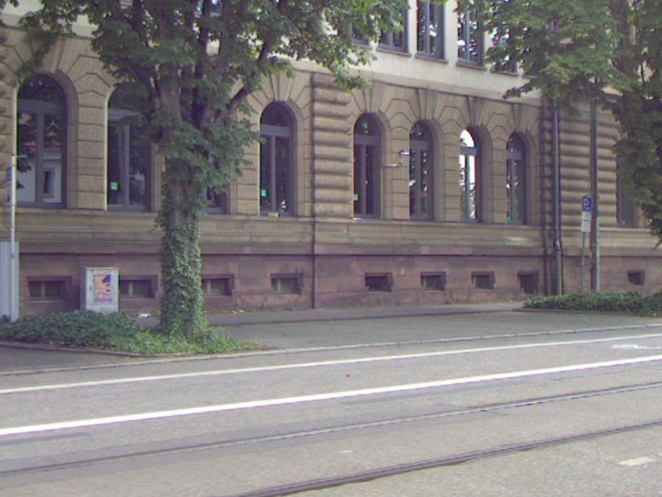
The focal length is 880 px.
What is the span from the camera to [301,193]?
78.8ft

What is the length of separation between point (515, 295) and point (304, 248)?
28.9 feet

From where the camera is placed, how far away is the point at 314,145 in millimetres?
24082

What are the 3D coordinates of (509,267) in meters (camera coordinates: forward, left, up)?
(29.43, -5.62, -0.57)

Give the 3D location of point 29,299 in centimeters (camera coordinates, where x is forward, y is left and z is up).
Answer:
(1853, 656, -107)

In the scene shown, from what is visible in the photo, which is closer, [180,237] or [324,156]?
[180,237]

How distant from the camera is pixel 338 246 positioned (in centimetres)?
2439

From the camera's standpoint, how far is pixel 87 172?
19794 mm

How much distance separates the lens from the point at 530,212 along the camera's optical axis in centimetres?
3063

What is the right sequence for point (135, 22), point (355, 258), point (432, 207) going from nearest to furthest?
point (135, 22), point (355, 258), point (432, 207)

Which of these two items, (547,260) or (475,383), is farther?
(547,260)

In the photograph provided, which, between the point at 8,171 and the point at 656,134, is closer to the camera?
the point at 8,171

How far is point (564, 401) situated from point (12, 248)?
10.7 m

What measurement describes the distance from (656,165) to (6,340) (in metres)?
18.1

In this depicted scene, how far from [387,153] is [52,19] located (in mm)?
12563

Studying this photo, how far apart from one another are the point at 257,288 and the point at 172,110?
8876 mm

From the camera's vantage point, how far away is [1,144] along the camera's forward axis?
60.4 ft

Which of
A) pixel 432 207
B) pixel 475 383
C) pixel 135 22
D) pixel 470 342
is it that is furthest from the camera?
pixel 432 207

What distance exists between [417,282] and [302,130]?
19.3ft

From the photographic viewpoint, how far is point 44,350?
13.5m

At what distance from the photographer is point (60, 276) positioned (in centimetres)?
1926

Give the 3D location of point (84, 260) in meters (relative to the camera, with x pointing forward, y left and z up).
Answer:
(19.48, 5.62, -0.27)

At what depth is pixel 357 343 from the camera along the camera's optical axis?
15428 millimetres
